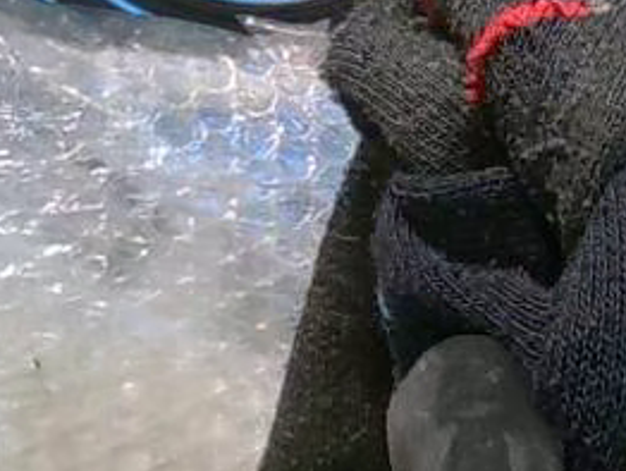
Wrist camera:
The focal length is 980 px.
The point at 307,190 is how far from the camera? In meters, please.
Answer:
0.230 m
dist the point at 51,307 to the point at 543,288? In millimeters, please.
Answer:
153 mm
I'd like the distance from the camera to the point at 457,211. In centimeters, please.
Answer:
10.1 cm
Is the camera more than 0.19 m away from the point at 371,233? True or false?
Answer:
False
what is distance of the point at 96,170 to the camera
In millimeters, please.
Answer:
222 mm
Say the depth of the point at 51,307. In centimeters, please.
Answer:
22.3 cm
